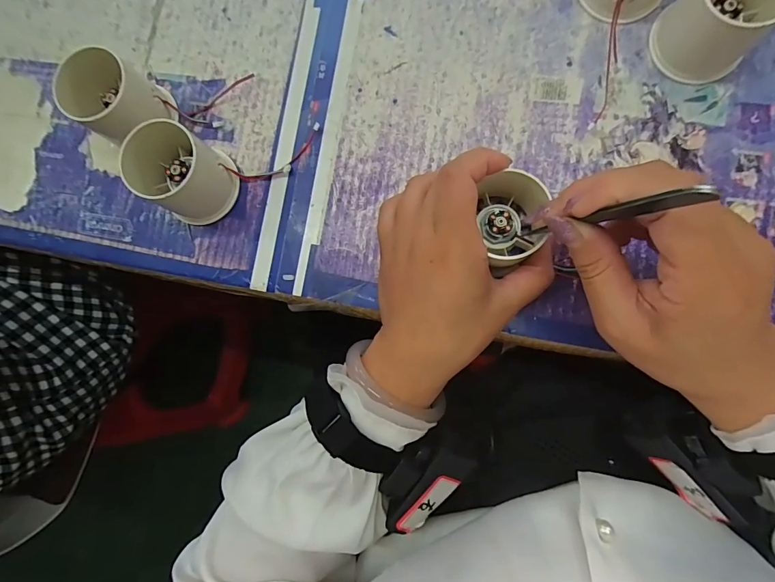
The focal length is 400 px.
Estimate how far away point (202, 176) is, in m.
0.246
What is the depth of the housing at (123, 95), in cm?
27.7
